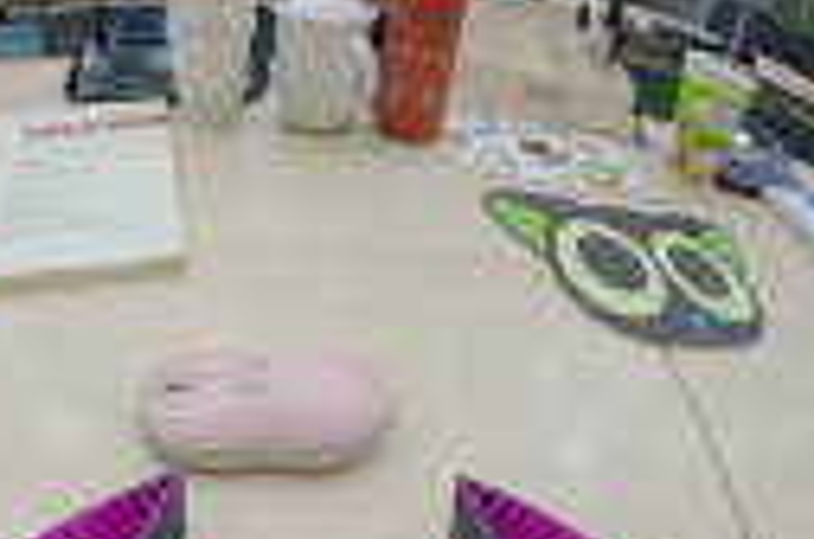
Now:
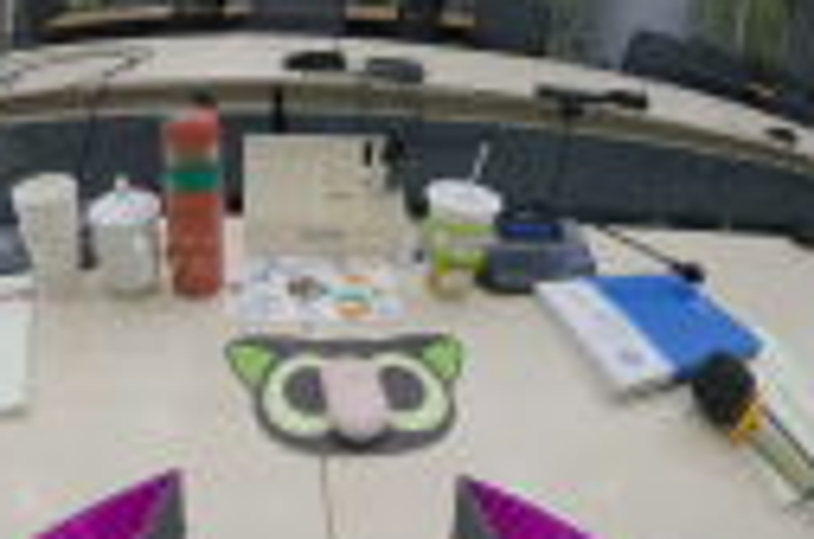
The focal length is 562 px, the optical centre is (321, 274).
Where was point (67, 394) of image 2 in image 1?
[254, 244]
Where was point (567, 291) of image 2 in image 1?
[792, 200]
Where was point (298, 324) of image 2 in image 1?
[555, 185]
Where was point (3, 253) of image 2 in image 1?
[115, 74]
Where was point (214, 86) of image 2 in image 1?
out of view
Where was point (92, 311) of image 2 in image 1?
[264, 145]
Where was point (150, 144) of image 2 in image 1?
hidden
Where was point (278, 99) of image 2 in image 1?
hidden
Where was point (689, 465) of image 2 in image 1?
out of view
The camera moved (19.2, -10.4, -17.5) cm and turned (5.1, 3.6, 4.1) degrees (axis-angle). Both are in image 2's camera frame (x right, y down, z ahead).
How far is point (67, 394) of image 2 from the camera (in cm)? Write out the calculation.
In image 1: (254, 244)
Lens distortion: too large to triangulate
Estimated depth ≈ 51.2 cm
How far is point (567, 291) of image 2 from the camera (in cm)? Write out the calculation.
In image 1: (792, 200)
Lens distortion: too large to triangulate
Estimated depth ≈ 69.0 cm
